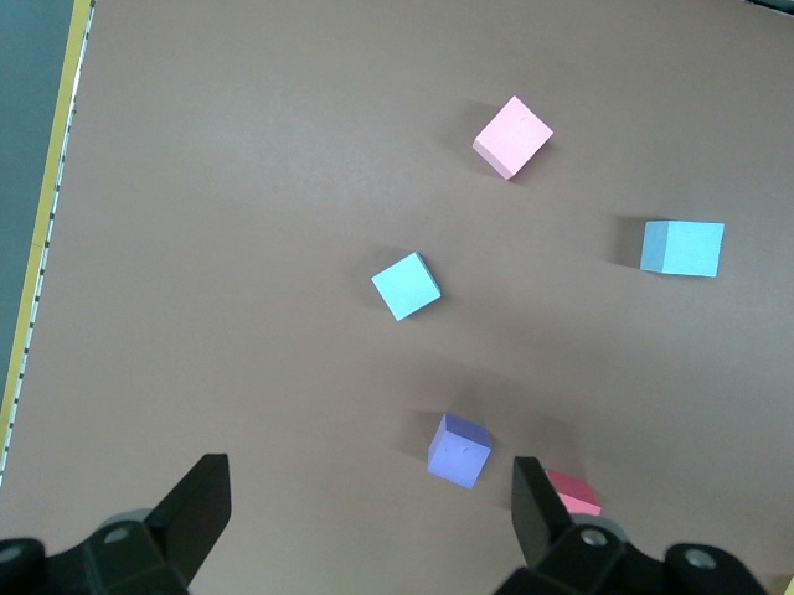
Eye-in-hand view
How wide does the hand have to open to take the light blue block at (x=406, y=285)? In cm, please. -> 6.1
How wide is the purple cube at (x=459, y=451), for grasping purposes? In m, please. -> 0.068
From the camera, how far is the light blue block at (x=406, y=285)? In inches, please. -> 22.3
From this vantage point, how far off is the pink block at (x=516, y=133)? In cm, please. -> 53.3
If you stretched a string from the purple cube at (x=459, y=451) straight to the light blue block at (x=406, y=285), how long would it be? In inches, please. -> 8.5
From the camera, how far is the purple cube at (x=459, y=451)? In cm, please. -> 59.1
